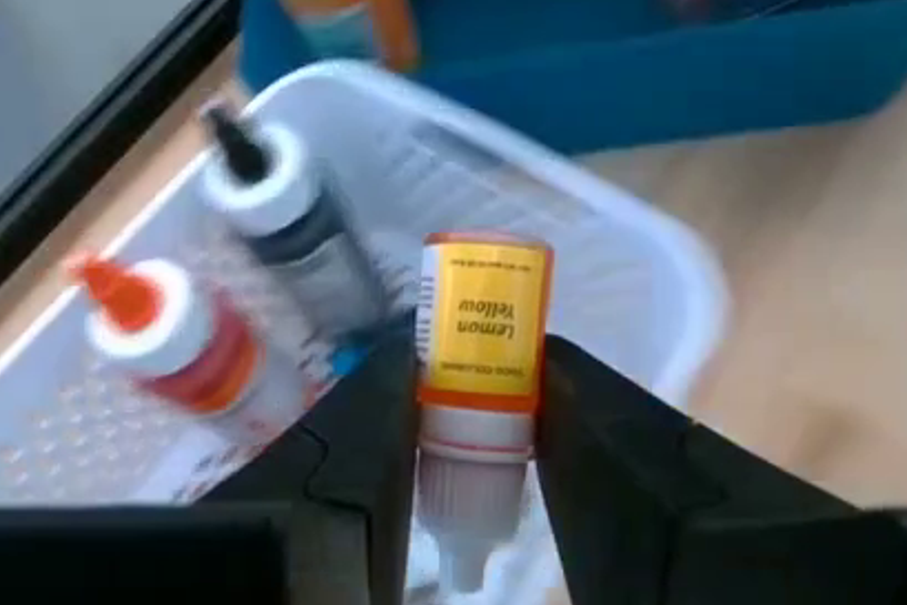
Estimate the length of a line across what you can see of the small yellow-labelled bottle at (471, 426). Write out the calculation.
Real size ~ 5.0 cm
Opposite edges: (456, 590), (490, 233)
Size in the image = sqrt((490 - 456)**2 + (590 - 233)**2) = 359 px
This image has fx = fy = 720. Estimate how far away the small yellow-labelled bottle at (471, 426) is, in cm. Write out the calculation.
Depth = focal length * real size / size in the image = 720 * 5.0 / 359 = 10.0 cm
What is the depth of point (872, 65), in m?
0.242
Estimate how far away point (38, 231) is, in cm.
32.5
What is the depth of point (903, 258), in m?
0.245
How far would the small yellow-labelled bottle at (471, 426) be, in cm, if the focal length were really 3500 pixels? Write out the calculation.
Depth = focal length * real size / size in the image = 3500 * 5.0 / 359 = 48.7 cm
